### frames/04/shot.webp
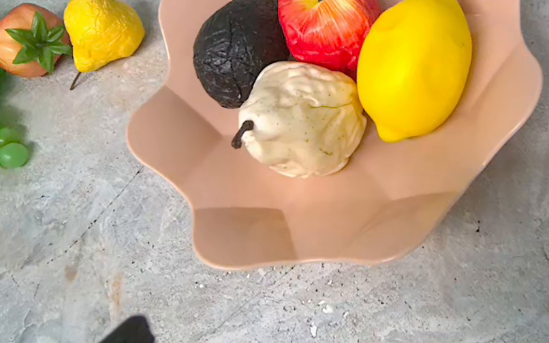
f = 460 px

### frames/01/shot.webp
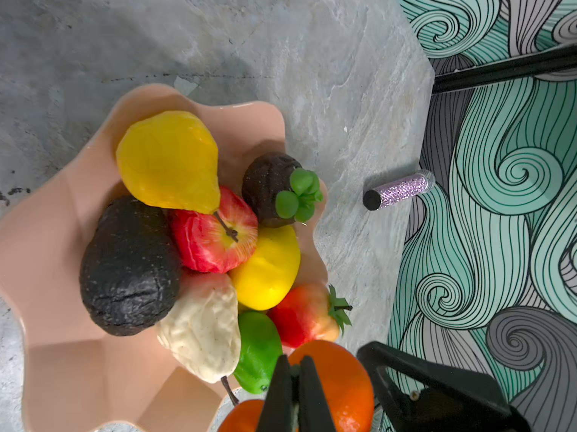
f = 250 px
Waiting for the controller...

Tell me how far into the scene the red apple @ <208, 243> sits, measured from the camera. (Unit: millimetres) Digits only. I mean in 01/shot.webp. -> 178
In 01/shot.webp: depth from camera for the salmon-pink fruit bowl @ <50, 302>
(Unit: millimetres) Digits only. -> 142
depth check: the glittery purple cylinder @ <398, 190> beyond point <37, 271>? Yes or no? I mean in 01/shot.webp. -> Yes.
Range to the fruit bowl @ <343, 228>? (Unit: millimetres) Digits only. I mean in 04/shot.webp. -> 251
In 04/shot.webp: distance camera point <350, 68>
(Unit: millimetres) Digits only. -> 283
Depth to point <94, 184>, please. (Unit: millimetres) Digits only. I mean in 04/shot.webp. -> 393
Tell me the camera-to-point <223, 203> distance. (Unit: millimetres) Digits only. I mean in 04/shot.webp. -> 286
